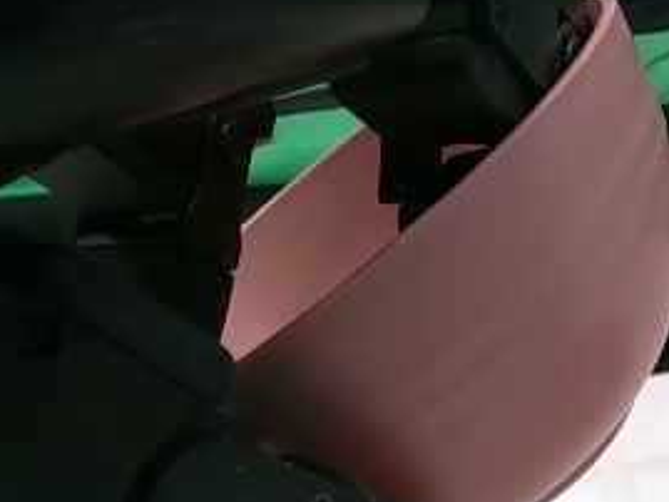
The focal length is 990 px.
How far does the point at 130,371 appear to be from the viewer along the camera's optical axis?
0.323 feet

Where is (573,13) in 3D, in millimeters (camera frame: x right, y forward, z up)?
(35, 143, 35)

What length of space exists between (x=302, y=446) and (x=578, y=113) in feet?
0.182

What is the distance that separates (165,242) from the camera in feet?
0.422

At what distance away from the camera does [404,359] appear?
0.401ft

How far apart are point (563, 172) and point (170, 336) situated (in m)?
0.054

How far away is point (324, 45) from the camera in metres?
0.085

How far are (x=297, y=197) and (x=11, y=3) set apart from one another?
0.498ft

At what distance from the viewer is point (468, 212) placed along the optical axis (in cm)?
11.9

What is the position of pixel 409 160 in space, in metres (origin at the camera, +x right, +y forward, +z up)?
(0.011, 0.141, 0.013)

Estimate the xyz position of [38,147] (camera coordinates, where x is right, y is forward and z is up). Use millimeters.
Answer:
(-21, 72, 7)

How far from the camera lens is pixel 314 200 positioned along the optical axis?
0.218 metres

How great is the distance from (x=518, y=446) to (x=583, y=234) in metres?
0.030

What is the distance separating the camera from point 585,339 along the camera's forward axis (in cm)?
13.3

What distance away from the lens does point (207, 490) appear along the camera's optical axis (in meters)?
0.102

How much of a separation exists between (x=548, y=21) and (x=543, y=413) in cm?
5.4

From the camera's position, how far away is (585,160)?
0.126 meters
